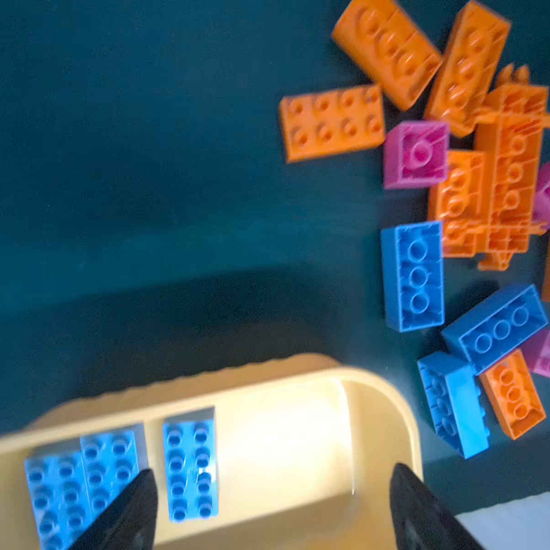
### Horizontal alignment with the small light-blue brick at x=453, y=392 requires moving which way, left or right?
right

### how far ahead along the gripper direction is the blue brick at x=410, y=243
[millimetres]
130mm

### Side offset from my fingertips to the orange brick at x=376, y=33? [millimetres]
67mm to the right

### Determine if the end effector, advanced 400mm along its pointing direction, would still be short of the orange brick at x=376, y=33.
no

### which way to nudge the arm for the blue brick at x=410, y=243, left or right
right

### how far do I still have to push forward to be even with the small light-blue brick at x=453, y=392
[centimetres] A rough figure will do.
10cm

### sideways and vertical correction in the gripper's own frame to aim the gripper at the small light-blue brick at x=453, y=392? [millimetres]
125mm to the right; 58mm down

